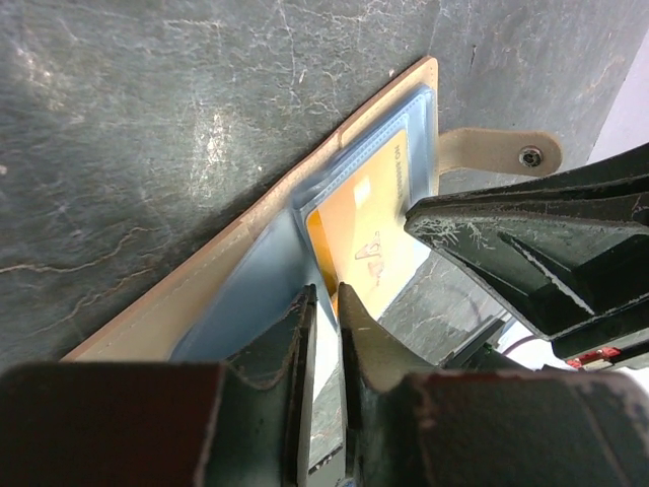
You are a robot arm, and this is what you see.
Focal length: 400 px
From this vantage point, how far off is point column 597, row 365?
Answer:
0.161 m
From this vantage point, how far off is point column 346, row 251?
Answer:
0.148 m
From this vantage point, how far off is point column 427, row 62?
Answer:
0.150 m
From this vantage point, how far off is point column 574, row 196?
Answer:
0.147 m
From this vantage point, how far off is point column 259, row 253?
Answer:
0.121 m
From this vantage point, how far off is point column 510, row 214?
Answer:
0.146 m
